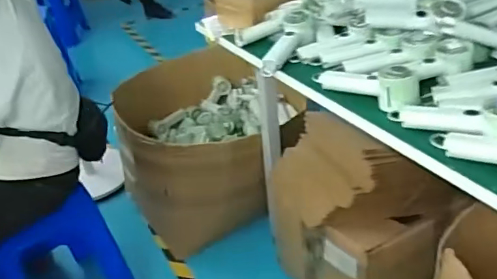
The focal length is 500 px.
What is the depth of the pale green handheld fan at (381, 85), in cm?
84.9
